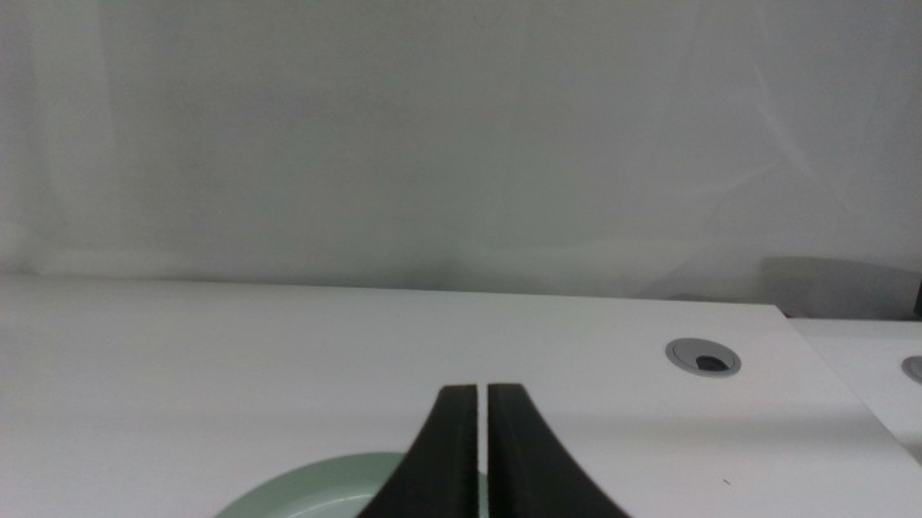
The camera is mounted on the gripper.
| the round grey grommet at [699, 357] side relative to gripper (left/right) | Right |
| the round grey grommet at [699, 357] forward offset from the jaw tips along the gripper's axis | 36.4 cm |
